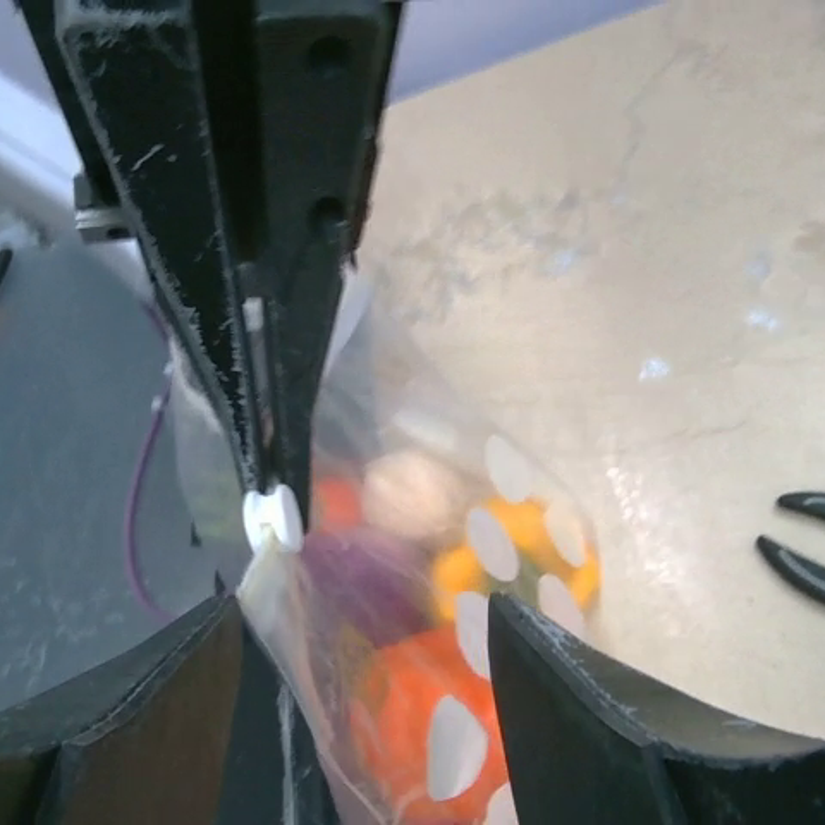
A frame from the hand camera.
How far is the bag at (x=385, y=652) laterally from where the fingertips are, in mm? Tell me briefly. 7mm to the right or so.
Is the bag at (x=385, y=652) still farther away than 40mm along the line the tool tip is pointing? No.
